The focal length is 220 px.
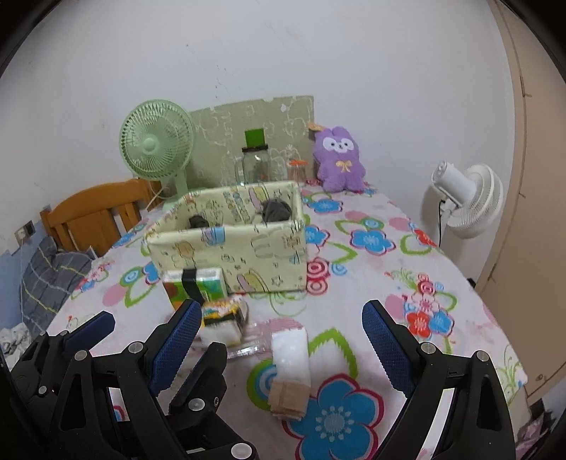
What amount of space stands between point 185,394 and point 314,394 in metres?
0.132

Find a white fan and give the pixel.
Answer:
(466,197)

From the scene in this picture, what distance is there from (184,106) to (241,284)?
2.107 feet

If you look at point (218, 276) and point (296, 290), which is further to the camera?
point (296, 290)

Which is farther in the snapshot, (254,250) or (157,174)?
(157,174)

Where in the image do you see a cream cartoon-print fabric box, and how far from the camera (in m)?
(230, 247), 0.233 m

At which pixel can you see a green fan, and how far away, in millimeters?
[155,145], 420 millimeters

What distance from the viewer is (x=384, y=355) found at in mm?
83

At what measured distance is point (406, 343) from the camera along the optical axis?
0.235 feet

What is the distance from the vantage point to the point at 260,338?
0.684ft

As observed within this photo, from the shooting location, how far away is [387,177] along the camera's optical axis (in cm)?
70.0

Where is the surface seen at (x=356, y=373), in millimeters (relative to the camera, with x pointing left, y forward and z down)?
(-70, 168, 121)

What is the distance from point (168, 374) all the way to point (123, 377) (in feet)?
0.078

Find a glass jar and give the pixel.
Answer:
(256,163)

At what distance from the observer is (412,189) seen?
719 mm

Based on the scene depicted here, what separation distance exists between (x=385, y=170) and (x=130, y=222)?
3.304 ft

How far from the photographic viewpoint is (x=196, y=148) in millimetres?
646

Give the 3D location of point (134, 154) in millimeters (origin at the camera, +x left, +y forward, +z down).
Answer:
(376, 433, -225)

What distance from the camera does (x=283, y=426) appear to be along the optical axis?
5.17 inches

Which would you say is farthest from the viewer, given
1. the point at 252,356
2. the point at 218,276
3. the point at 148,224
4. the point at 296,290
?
the point at 148,224

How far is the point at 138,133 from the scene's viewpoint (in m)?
0.401

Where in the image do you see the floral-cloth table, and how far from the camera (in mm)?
(371, 241), 354 mm

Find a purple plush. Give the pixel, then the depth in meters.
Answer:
(339,159), 0.551 meters
